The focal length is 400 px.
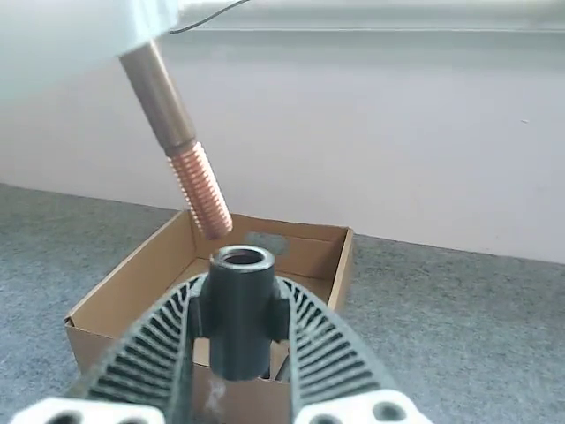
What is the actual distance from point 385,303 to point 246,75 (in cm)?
30.0

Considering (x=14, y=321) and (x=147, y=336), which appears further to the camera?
(x=14, y=321)

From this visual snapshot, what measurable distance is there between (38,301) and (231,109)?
1.009 ft

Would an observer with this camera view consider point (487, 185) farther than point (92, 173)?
No

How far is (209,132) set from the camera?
1.725 feet

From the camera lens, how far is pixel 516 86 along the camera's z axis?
38.2 cm

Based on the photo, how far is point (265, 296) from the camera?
0.110 metres

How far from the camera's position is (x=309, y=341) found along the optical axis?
9.4 centimetres

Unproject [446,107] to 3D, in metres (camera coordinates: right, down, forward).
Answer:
(0.162, -0.108, 0.413)

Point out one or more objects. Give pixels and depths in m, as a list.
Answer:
- dark sleeve [236,310]: 0.109 m

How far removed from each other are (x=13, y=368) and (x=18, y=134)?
1.521ft

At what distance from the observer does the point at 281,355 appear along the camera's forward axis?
320 millimetres

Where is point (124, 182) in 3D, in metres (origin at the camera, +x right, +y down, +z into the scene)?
(-0.262, -0.047, 0.631)

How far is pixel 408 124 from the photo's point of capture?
0.434 meters

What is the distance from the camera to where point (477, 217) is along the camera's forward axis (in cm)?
45.8

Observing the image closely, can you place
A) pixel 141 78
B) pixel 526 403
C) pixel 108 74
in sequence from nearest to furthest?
pixel 141 78 < pixel 526 403 < pixel 108 74

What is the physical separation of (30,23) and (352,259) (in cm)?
40.1

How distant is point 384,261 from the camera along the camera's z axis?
47.0 cm
